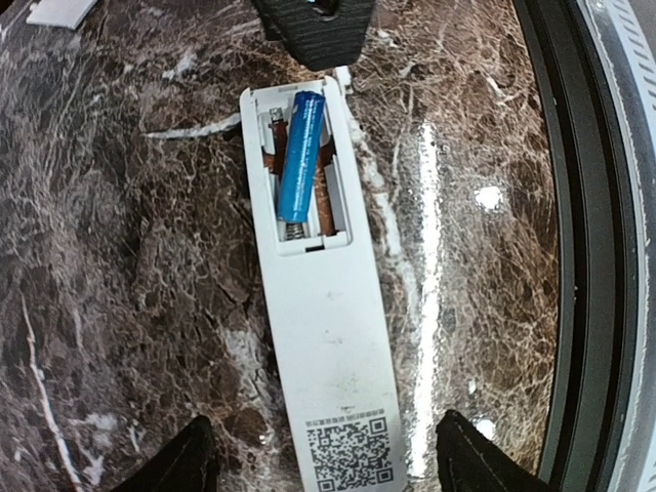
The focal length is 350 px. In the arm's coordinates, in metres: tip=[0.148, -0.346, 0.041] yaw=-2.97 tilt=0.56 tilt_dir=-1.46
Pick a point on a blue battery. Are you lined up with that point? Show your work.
Blue battery: pixel (305, 125)
Spot straight below the gripper: (326, 424)
Gap right in the image ~ -0.005 m
Gap up in the image ~ 0.093 m
Image right, in the arm's axes = (cos(yaw), sin(yaw)) = (cos(-2.97), sin(-2.97)) = (-0.985, -0.171)
Image up, in the arm's axes = (-sin(yaw), cos(yaw)) = (0.171, -0.985)
Move = gap right * image right + gap up * image up = -0.005 * (-0.985, -0.171) + 0.093 * (0.171, -0.985) = (0.021, -0.091) m
Target = tip + move = (0.148, -0.346) + (0.021, -0.091) = (0.169, -0.437) m
Length of the move = sqrt(0.021**2 + (-0.091)**2) = 0.093 m
Lined up (within 0.02 m)? 0.093 >= 0.02, so no
